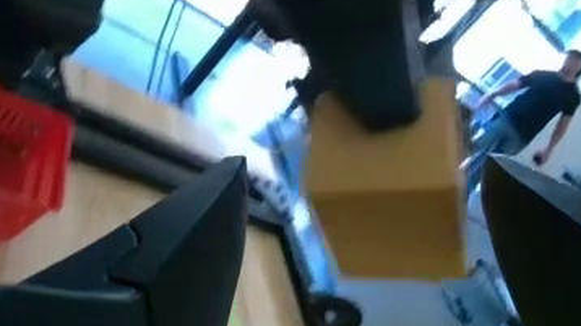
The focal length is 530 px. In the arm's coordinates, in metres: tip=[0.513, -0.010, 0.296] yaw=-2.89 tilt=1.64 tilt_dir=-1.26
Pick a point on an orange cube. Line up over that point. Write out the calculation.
Orange cube: at (391, 192)
Going straight down, the gripper lands at: (374, 177)
Error right in the picture ~ 0.000 m
Error up in the picture ~ -0.011 m
Picture right, in the arm's axes = (cos(yaw), sin(yaw)) = (cos(-2.89), sin(-2.89)) = (-0.969, -0.249)
Picture up, in the arm's axes = (-sin(yaw), cos(yaw)) = (0.249, -0.969)
Move = error right * picture right + error up * picture up = 0.000 * (-0.969, -0.249) + (-0.011) * (0.249, -0.969) = (-0.003, 0.011) m
Goal = tip + move = (0.513, -0.010) + (-0.003, 0.011) = (0.510, 0.001) m
Length of the move = sqrt((-0.003)**2 + 0.011**2) = 0.011 m
Already lined up (within 0.02 m)? 0.011 < 0.02, so yes
